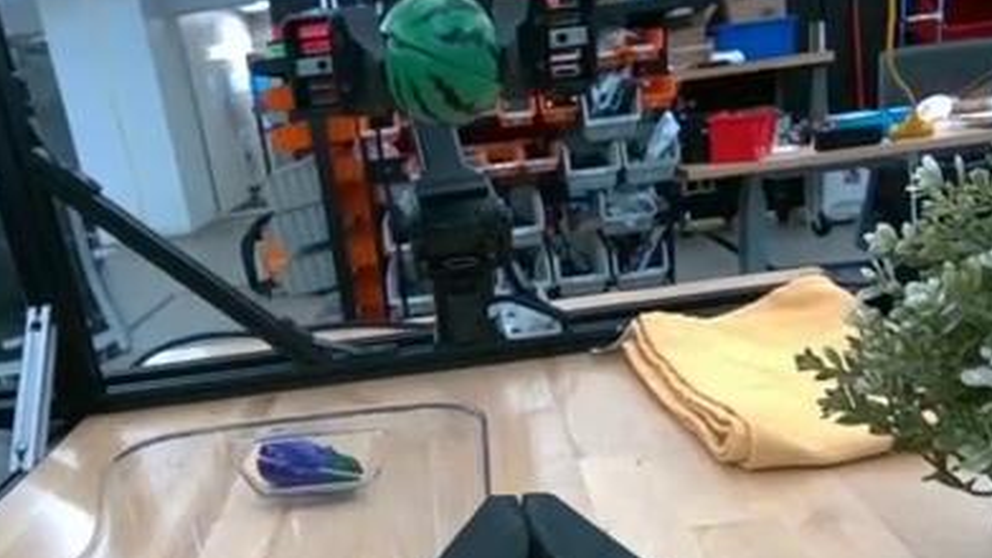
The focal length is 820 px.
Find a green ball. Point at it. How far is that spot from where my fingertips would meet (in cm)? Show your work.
Where the fingertips would meet: at (517, 524), depth ≈ 10.9 cm
Green ball: at (442, 49), depth ≈ 37.4 cm
Forward = object depth − fingertip depth = 37.4 − 10.9 = 26.5 cm
Right of the fingertips ≈ -0.8 cm
Down from the fingertips ≈ -17.2 cm
Straight-line distance = √(forward² + right² + down²) = √(26.5² + (-0.8)² + (-17.2)²) = 31.6 cm
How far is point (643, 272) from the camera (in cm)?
214.9
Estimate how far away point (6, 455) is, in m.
0.674
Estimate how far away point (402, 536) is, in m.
0.468
